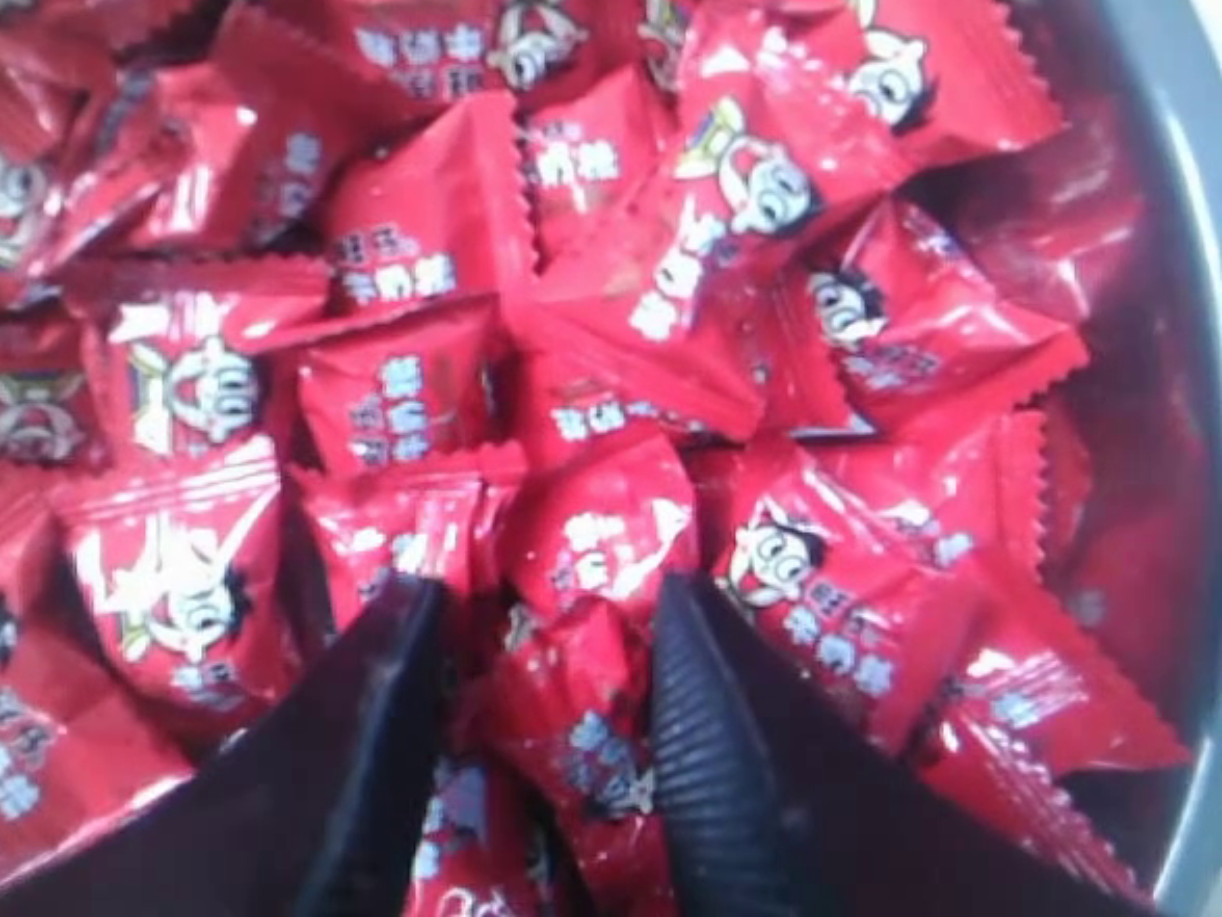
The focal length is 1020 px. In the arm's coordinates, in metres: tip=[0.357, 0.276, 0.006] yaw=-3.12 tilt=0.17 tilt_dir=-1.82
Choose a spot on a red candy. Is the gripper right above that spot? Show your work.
Red candy: at (175, 543)
Going straight down, the gripper lands at: (548, 645)
Error right in the picture ≈ -0.043 m
Error up in the picture ≈ 0.011 m
Picture right, in the arm's axes = (cos(yaw), sin(yaw)) = (cos(-3.12), sin(-3.12)) = (-1.000, -0.022)
Picture up, in the arm's axes = (-sin(yaw), cos(yaw)) = (0.022, -1.000)
Move = error right × picture right + error up × picture up = -0.043 × (-1.000, -0.022) + 0.011 × (0.022, -1.000) = (0.043, -0.010) m
Goal = tip + move = (0.357, 0.276) + (0.043, -0.010) = (0.400, 0.266) m
Distance to move = √(0.043² + (-0.010)²) = 0.044 m
Lined up (within 0.02 m)? 0.044 ≥ 0.02, so no
